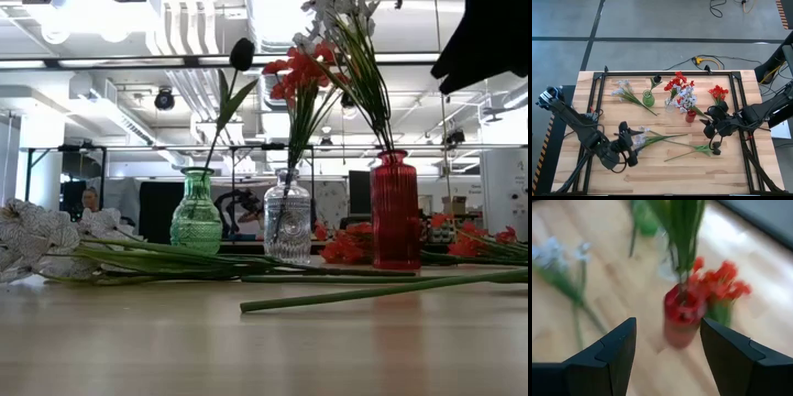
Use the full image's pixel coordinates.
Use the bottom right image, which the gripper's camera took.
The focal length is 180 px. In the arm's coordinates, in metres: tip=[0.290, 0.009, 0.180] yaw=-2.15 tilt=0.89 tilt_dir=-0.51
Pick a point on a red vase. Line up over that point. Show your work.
Red vase: pixel (681, 316)
Going straight down, the gripper lands at: (673, 370)
Gap right in the picture: about 0.010 m
Gap up in the picture: about 0.041 m
Picture right, in the arm's axes = (cos(yaw), sin(yaw)) = (cos(-2.15), sin(-2.15)) = (-0.547, -0.837)
Picture up, in the arm's axes = (-sin(yaw), cos(yaw)) = (0.837, -0.547)
Move = gap right * picture right + gap up * picture up = 0.010 * (-0.547, -0.837) + 0.041 * (0.837, -0.547) = (0.029, -0.031) m
Goal = tip + move = (0.290, 0.009) + (0.029, -0.031) = (0.319, -0.022) m
Distance to move = sqrt(0.029^2 + (-0.031)^2) = 0.042 m
Lined up to begin with (within 0.02 m)? 0.042 >= 0.02, so no
